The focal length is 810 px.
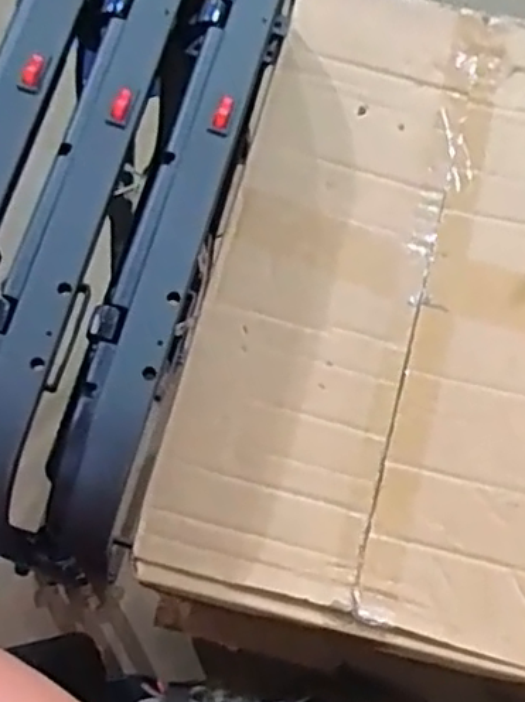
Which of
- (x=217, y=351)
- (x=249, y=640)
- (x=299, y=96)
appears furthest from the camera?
(x=249, y=640)

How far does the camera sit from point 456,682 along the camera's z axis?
0.69 metres

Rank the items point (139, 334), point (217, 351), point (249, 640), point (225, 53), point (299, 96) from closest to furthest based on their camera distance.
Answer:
point (139, 334) → point (225, 53) → point (217, 351) → point (299, 96) → point (249, 640)

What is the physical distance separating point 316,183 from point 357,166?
0.04 m

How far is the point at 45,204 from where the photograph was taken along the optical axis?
53.0cm

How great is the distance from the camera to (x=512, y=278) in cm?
66.7

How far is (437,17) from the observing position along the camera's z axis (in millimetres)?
743

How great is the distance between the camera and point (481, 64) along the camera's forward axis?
0.73 meters

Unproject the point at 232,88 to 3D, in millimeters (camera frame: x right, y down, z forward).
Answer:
(-20, -173, 554)

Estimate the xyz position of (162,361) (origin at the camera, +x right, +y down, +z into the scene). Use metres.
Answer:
(-0.061, 0.007, 0.493)

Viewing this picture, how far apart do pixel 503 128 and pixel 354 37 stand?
0.493ft

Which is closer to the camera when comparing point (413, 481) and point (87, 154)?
point (87, 154)

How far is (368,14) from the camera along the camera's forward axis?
0.75 m

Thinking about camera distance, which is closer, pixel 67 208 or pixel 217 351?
pixel 67 208

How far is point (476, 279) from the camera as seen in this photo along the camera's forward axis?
0.67 m

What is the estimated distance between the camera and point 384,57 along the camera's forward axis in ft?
2.40

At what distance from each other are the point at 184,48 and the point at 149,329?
20.8 cm

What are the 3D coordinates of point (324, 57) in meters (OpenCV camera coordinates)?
(0.053, -0.251, 0.724)

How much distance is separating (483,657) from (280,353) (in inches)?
10.59

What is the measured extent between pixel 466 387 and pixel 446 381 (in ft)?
0.05

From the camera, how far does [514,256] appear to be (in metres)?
0.67

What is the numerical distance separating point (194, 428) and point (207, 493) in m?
0.05

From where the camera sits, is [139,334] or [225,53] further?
[225,53]
